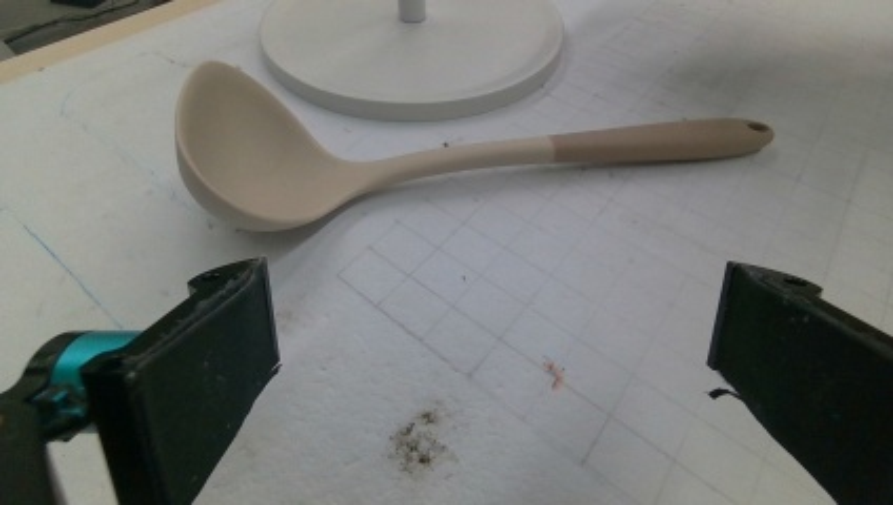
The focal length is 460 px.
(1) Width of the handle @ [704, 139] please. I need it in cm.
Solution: Around 1.9 centimetres across.
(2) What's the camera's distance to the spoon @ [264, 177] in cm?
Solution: The depth is 20.6 centimetres.
